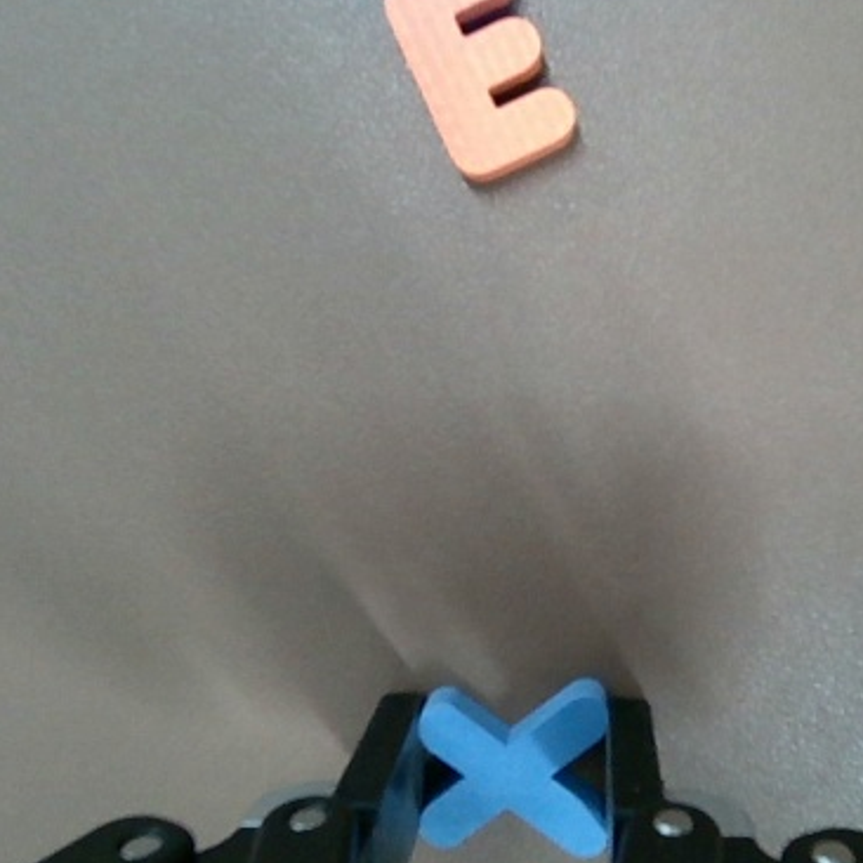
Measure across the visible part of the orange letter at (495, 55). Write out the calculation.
Real size ≈ 2.0 cm
Edges: (420, 88), (539, 37)
Size in the image = √((539 − 420)² + (88 − 37)²) = 129 px
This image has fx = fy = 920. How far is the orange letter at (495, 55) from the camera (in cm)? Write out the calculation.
Depth = focal length × real size ÷ size in the image = 920 × 2.0 ÷ 129 = 14.3 cm
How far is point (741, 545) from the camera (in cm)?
15.3
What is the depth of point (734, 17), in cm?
14.3
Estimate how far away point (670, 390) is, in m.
0.150
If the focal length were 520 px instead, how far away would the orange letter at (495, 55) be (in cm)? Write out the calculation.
Depth = focal length × real size ÷ size in the image = 520 × 2.0 ÷ 129 = 8.1 cm
